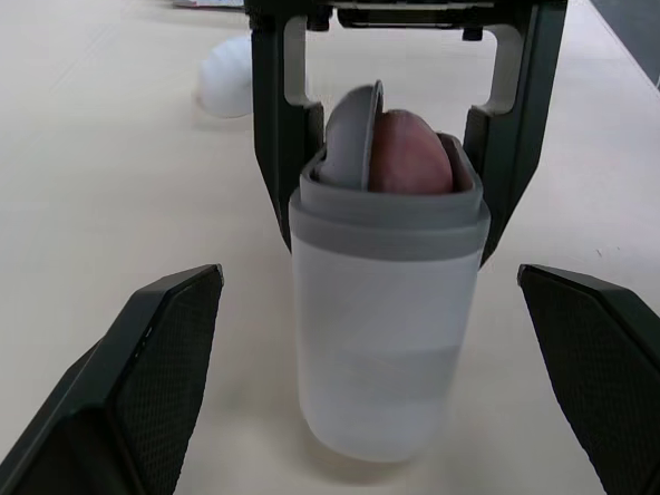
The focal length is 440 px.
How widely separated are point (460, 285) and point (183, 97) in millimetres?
244

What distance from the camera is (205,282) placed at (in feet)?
0.29

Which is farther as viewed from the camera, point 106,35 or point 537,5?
point 106,35

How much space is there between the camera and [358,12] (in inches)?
4.39

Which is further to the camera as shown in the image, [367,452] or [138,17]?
[138,17]

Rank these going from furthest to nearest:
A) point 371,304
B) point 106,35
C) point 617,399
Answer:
point 106,35, point 371,304, point 617,399

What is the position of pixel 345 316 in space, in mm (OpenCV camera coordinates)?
(3, 15, 97)

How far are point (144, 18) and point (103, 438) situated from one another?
382 mm

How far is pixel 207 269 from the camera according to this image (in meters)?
0.09

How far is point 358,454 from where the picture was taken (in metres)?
0.12

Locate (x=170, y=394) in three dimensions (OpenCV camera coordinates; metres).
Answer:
(-0.026, 0.024, 0.071)

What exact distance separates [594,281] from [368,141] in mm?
52

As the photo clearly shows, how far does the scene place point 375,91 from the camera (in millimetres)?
96

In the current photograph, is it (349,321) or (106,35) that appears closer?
(349,321)

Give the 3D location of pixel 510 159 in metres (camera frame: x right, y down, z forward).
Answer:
(0.045, -0.022, 0.110)

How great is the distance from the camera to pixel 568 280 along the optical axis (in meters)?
0.08

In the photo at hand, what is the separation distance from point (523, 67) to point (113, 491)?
11.6 cm

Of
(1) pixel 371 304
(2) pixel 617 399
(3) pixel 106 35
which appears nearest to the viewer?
(2) pixel 617 399

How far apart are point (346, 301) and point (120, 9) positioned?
1.258 feet

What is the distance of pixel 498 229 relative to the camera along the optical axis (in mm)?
118

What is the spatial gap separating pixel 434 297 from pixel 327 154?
4.0 cm

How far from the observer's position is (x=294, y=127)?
112mm

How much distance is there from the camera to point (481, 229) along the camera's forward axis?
9.3 centimetres
